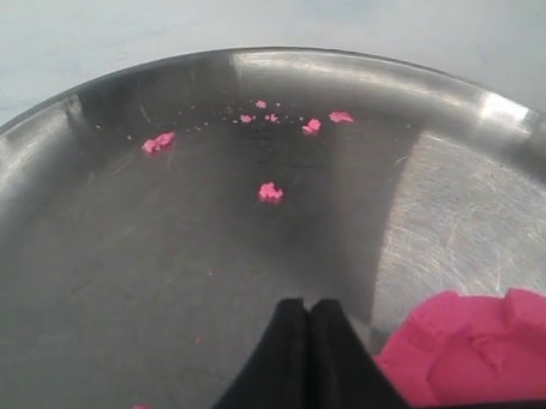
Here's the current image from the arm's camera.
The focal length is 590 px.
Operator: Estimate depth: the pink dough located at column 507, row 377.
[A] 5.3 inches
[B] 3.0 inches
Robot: A
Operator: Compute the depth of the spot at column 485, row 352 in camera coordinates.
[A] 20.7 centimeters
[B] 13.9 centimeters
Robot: B
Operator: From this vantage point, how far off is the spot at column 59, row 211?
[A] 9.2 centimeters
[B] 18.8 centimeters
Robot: B
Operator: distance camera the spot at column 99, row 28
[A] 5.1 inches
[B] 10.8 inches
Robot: B
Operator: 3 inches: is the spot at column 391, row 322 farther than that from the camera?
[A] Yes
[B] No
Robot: A
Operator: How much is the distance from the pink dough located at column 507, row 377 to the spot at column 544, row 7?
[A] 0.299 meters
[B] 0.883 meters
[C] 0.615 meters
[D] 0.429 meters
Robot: A
